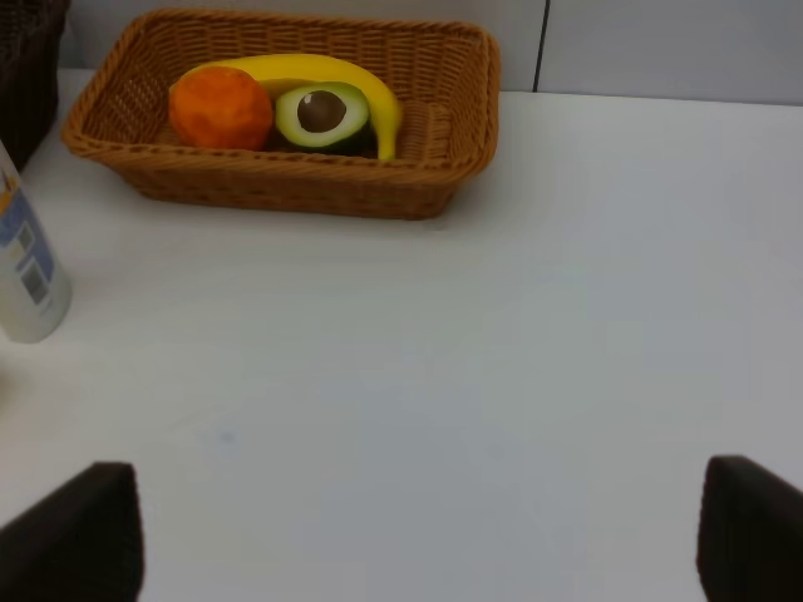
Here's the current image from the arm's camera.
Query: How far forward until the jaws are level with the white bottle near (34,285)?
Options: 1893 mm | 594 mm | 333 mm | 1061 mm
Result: 333 mm
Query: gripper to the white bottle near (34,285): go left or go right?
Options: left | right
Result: left
